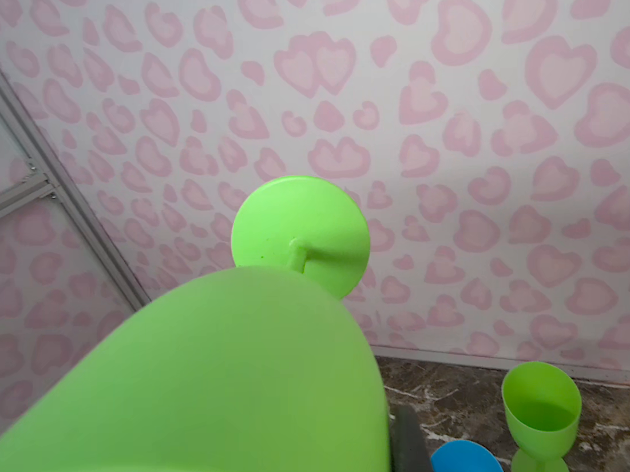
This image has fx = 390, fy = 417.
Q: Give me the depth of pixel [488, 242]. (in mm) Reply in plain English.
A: Along the camera's viewing axis, pixel [488, 242] is 539 mm out.
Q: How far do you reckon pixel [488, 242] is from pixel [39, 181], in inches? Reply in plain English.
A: Pixel [488, 242] and pixel [39, 181] sit about 32.4 in from each other.
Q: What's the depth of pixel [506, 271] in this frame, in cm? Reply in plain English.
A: Seen from the camera, pixel [506, 271] lies at a depth of 55.3 cm.
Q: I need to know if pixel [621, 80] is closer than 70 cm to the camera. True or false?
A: True
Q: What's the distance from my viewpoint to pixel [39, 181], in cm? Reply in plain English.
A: The camera sees pixel [39, 181] at a depth of 82.4 cm.
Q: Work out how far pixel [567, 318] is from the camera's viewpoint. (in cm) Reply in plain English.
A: Measured from the camera, pixel [567, 318] is 55.0 cm away.
